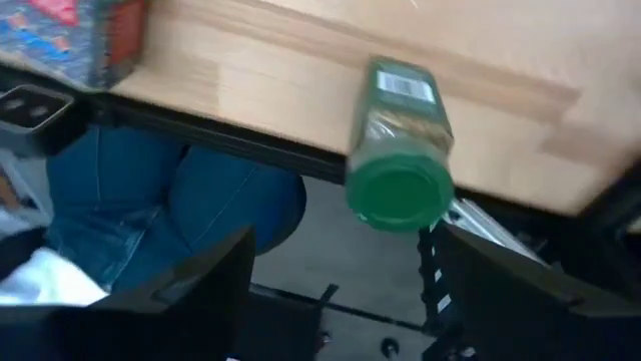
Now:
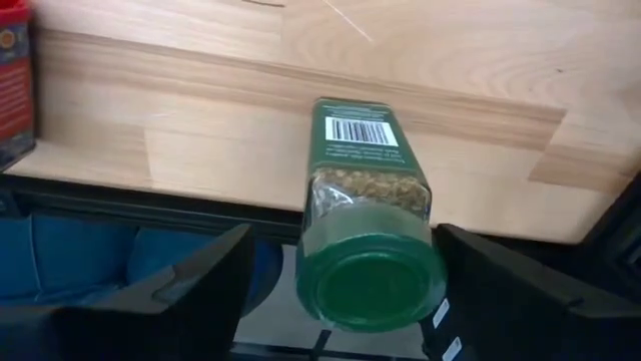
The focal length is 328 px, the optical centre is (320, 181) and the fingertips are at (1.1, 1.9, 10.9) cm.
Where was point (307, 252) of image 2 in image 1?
[357, 166]
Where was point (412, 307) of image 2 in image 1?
[426, 209]
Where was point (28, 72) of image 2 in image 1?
[139, 8]
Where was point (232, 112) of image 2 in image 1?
[296, 60]
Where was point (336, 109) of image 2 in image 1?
[387, 66]
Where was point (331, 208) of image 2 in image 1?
[378, 138]
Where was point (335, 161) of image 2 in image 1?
[385, 105]
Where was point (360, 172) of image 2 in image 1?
[404, 117]
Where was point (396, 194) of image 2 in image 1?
[428, 137]
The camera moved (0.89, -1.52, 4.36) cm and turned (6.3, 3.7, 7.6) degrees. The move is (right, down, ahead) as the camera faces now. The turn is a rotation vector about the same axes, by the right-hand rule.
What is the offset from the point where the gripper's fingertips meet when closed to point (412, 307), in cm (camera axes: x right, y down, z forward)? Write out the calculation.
Same point in image 1: (426, 209)
Lens distortion: small
With the camera's turn undone = (426, 209) rotated by (-6.3, -3.7, -7.6) degrees = (409, 232)
Disparity in y = 232 - 307 = -75 px
Pixels from centre = 232 - 181 = 51 px
Depth = (focal length * move down - pixels from centre * move ahead) / disparity = (328 * (-1.52) - 51 * 4.36) / (-75) = (-498.56 - 222.36) / (-75) = -720.92 / (-75) = 9.6 cm
Right of the camera = (x - centre x) * depth / focal length = (412 - 320) * 9.6 / 328 = 2.7 cm
Down from the camera = (y - centre y) * depth / focal length = (307 - 181) * 9.6 / 328 = 3.7 cm
From the fingertips = (right, down, depth) - fingertips = (2.7, 3.7, 9.6) - (1.1, 1.9, 10.9) = (1.6, 1.8, -1.3) cm
Would the fingertips close on that exact spot? maybe
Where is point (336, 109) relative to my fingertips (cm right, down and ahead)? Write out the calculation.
Same point in image 1: (387, 66)
Lens distortion: small, but there's too little parallax to triangulate reliably
Estimated depth: about 16.4 cm
Right of the camera = (x - centre x) * depth / focal length = (336 - 320) * 16.4 / 328 = 0.8 cm
Down from the camera = (y - centre y) * depth / focal length = (109 - 181) * 16.4 / 328 = -3.6 cm
From the fingertips = (right, down, depth) - fingertips = (0.8, -3.6, 16.4) - (1.1, 1.9, 10.9) = (-0.3, -5.5, 5.5) cm
Would the fingertips close on that exact spot? no
